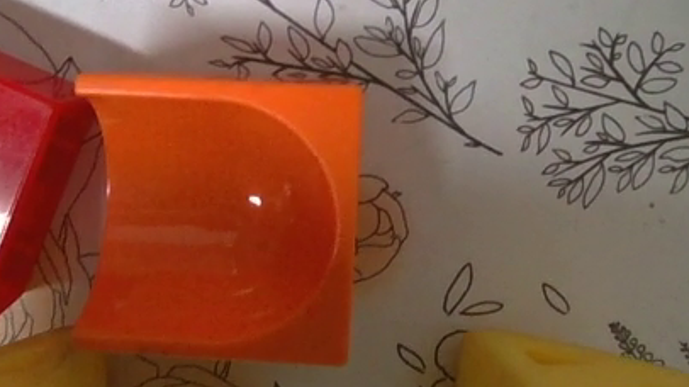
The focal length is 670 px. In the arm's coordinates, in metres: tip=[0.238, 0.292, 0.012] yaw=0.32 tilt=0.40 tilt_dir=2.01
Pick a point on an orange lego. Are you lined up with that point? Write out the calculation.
Orange lego: pixel (214, 213)
Going straight down, the gripper lands at: (286, 352)
Offset right in the image ≈ -0.007 m
Offset up in the image ≈ 0.023 m
Image right, in the arm's axes = (cos(yaw), sin(yaw)) = (cos(0.32), sin(0.32)) = (0.949, 0.315)
Image up, in the arm's axes = (-sin(yaw), cos(yaw)) = (-0.315, 0.949)
Move = offset right * image right + offset up * image up = -0.007 * (0.949, 0.315) + 0.023 * (-0.315, 0.949) = (-0.014, 0.020) m
Goal = tip + move = (0.238, 0.292) + (-0.014, 0.020) = (0.224, 0.312) m
Length of the move = sqrt((-0.014)^2 + 0.020^2) = 0.024 m
Lined up (within 0.02 m)? 0.024 >= 0.02, so no
